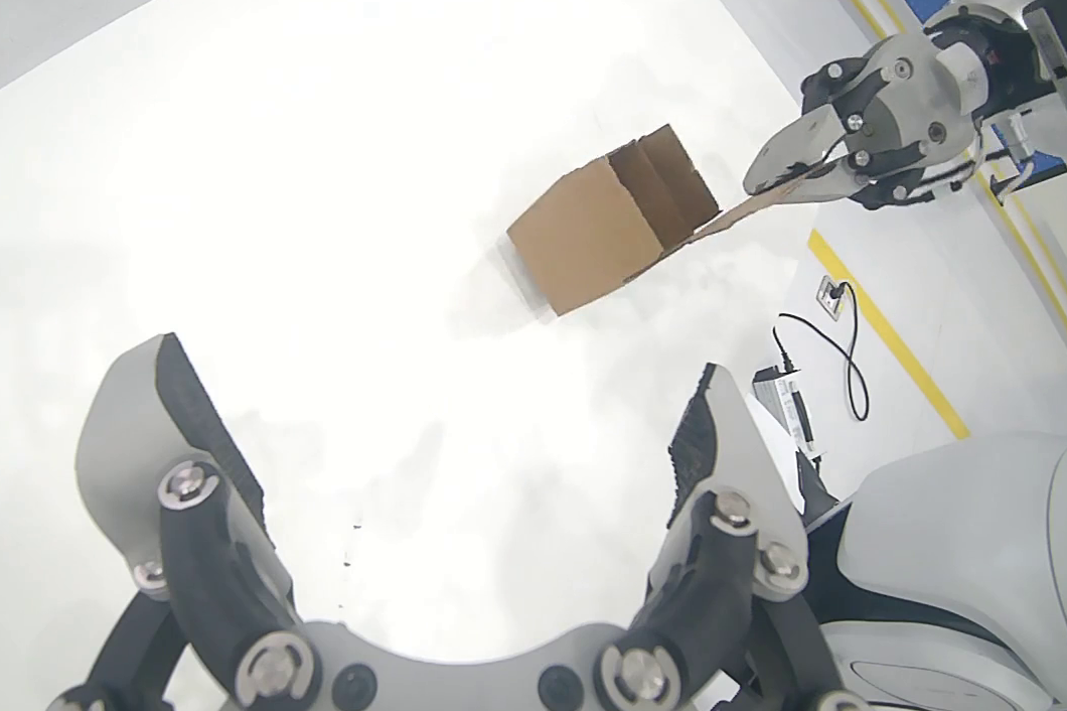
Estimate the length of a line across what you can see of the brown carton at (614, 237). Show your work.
Real size ≈ 8.4 cm
Edges: (574, 169), (637, 277)
Size in the image = sqrt((637 - 574)^2 + (277 - 169)^2) = 125 px
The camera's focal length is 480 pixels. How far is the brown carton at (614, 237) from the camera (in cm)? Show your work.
Distance = focal length * real size / size in the image = 480 * 8.4 / 125 = 32.3 cm
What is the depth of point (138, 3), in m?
0.905
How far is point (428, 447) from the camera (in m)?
0.337
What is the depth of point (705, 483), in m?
0.086
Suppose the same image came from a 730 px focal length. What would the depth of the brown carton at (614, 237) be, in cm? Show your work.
Distance = focal length * real size / size in the image = 730 * 8.4 / 125 = 49.1 cm
